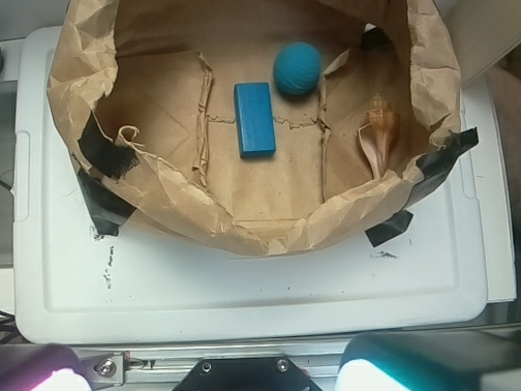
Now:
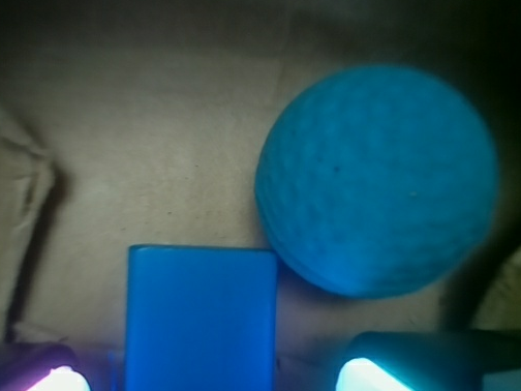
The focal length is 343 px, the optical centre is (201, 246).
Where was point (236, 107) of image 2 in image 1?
[254, 56]
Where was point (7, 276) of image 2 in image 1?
[203, 101]
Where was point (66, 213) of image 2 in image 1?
[215, 85]
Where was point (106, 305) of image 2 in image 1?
[228, 106]
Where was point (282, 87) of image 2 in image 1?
[265, 50]
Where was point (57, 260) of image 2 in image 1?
[214, 96]
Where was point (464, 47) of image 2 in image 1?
[314, 31]
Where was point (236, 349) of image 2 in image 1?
[261, 102]
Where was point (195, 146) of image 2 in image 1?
[245, 66]
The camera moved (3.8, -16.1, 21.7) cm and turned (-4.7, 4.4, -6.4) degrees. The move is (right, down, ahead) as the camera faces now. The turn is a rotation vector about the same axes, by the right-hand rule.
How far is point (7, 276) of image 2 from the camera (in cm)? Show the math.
Match in image 1: (203, 101)
Lens distortion: small
Corrected for the turn = (203, 101) rotated by (4.7, -4.4, 6.4) degrees = (195, 66)
Shift in y = 66 - 276 = -210 px
Pixels from centre = 66 - 246 = -180 px
Depth = (focal length × move down - pixels from centre × move ahead) / shift = (343 × (-16.1) - (-180) × 21.7) / (-210) = (-5522.3 - (-3906)) / (-210) = -1616.3 / (-210) = 7.7 cm
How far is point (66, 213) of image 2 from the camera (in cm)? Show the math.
Match in image 1: (215, 85)
Lens distortion: small
Corrected for the turn = (215, 85) rotated by (4.7, -4.4, 6.4) degrees = (209, 51)
Shift in y = 51 - 213 = -162 px
Pixels from centre = 51 - 246 = -195 px
Depth = (focal length × move down - pixels from centre × move ahead) / shift = (343 × (-16.1) - (-195) × 21.7) / (-162) = (-5522.3 - (-4231.5)) / (-162) = -1290.8 / (-162) = 8.0 cm
